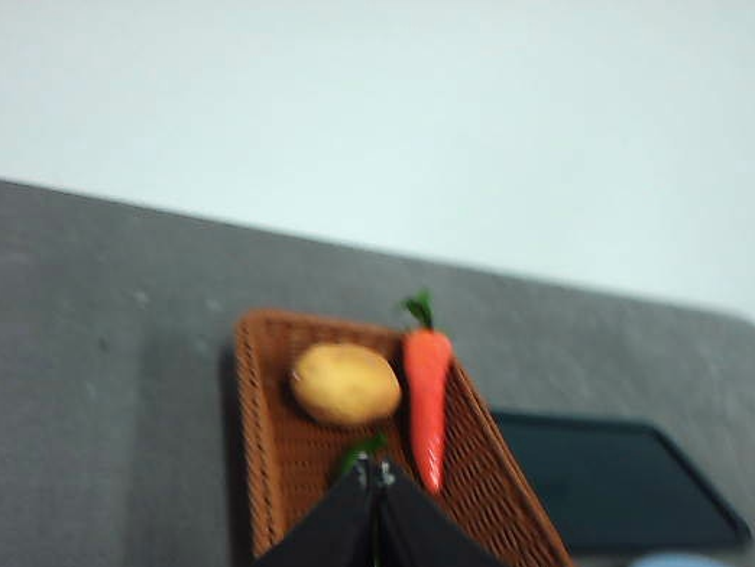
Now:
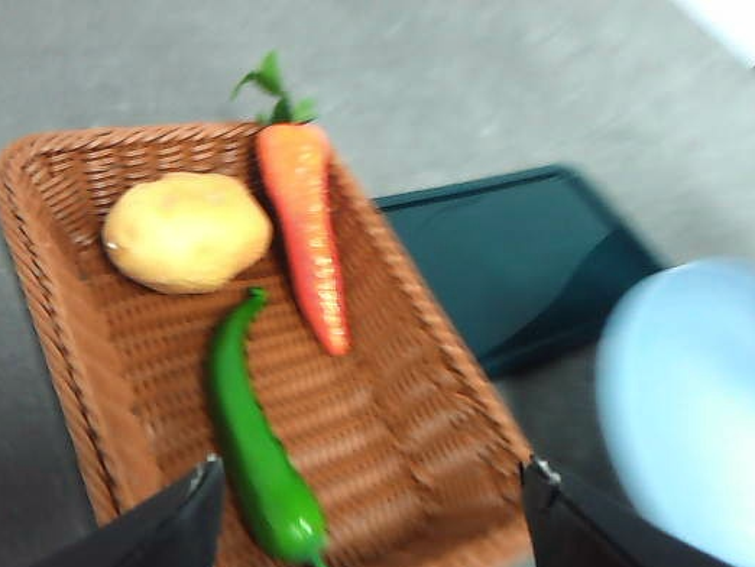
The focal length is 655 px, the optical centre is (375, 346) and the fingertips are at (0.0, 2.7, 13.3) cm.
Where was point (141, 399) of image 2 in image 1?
[284, 481]
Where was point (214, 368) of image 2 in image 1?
[338, 475]
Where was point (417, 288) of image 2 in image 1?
[504, 450]
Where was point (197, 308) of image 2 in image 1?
[335, 437]
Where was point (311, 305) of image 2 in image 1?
[419, 449]
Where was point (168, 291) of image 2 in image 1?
[320, 419]
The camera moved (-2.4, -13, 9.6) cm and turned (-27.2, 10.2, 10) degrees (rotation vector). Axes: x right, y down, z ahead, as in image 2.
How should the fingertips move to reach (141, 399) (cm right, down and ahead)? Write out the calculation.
In image 1: (284, 481)
Lens distortion: small
With the camera's turn undone = (284, 481) rotated by (27.2, -10.2, -10) degrees = (156, 189)
Disparity in y = 189 - 399 = -210 px
Pixels from centre = 189 - 346 = -157 px
Depth = (focal length * move down - pixels from centre * move ahead) / disparity = (655 * (-13) - (-157) * 9.6) / (-210) = (-8515 - (-1507.2)) / (-210) = -7007.8 / (-210) = 33.4 cm
Right of the camera = (x - centre x) * depth / focal length = (141 - 375) * 33.4 / 655 = -11.9 cm
Down from the camera = (y - centre y) * depth / focal length = (399 - 346) * 33.4 / 655 = 2.7 cm
Offset = (right, down, depth) - fingertips = (-11.9, 2.7, 33.4) - (0.0, 2.7, 13.3) = (-11.9, 0.0, 20.1) cm
If I closed now, would that point be between the fingertips? no
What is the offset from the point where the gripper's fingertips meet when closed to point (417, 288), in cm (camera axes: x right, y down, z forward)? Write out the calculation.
In image 1: (504, 450)
Lens distortion: small
With the camera's turn undone = (504, 450) rotated by (27.2, -10.2, -10) degrees = (376, 118)
Disparity in y = 118 - 288 = -170 px
Pixels from centre = 118 - 346 = -228 px
Depth = (focal length * move down - pixels from centre * move ahead) / disparity = (655 * (-13) - (-228) * 9.6) / (-170) = (-8515 - (-2188.8)) / (-170) = -6326.2 / (-170) = 37.2 cm
Right of the camera = (x - centre x) * depth / focal length = (417 - 375) * 37.2 / 655 = 2.4 cm
Down from the camera = (y - centre y) * depth / focal length = (288 - 346) * 37.2 / 655 = -3.3 cm
Offset = (right, down, depth) - fingertips = (2.4, -3.3, 37.2) - (0.0, 2.7, 13.3) = (2.4, -6.0, 23.9) cm
If I closed now, would that point be between the fingertips? no
